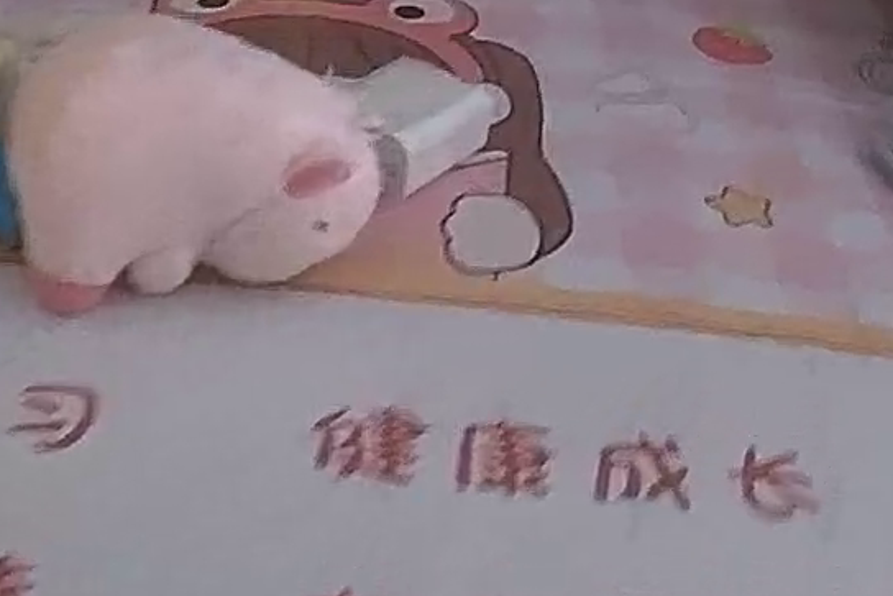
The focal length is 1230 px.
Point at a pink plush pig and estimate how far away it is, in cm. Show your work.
Pixel: (183, 186)
Edges: (9, 172), (376, 130)
Size in the image = √((376 − 9)² + (172 − 130)²) = 369 px
True size ≈ 10.6 cm
Distance = focal length × true size / size in the image = 1230 × 10.6 / 369 = 35.3 cm
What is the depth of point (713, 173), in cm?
44.1
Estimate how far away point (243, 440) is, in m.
0.322
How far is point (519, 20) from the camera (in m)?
0.523
